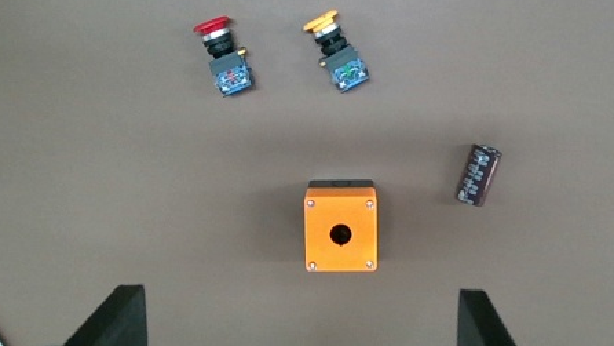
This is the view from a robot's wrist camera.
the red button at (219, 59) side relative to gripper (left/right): Left
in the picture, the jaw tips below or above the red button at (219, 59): Below
